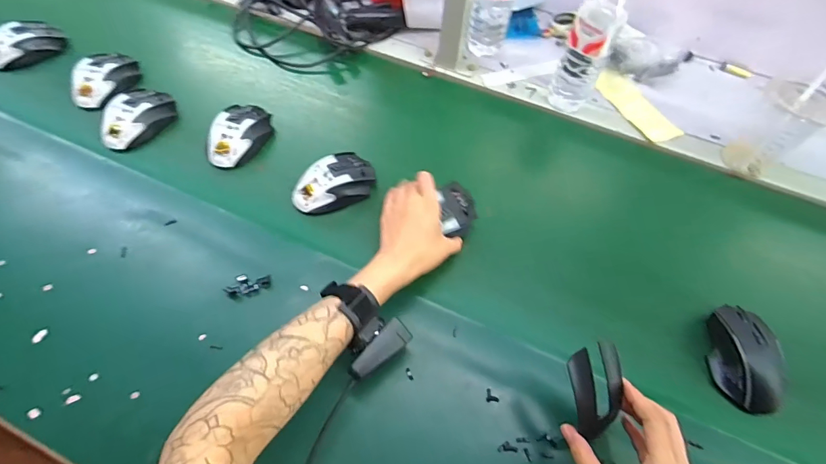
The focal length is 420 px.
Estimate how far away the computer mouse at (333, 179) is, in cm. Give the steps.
Edge pixels: (291, 202), (373, 167)
Physical span ≈ 12.3 cm
Span in pixels = √((373 - 291)² + (202 - 167)²) = 89 px
Distance from the camera = focal length × physical span / span in pixels = 420 × 12.3 / 89 = 58.0 cm
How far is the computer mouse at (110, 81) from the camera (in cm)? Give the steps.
Edge pixels: (70, 78), (141, 78)
Physical span ≈ 11.4 cm
Span in pixels = 141 - 70 = 71 px
Distance from the camera = focal length × physical span / span in pixels = 420 × 11.4 / 71 = 67.4 cm
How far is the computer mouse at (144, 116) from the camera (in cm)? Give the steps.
Edge pixels: (100, 118), (177, 118)
Physical span ≈ 11.4 cm
Span in pixels = 177 - 100 = 77 px
Distance from the camera = focal length × physical span / span in pixels = 420 × 11.4 / 77 = 62.2 cm
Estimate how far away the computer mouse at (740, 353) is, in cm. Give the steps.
Edge pixels: (743, 309), (743, 411)
Physical span ≈ 11.6 cm
Span in pixels = 411 - 309 = 102 px
Distance from the camera = focal length × physical span / span in pixels = 420 × 11.6 / 102 = 47.8 cm
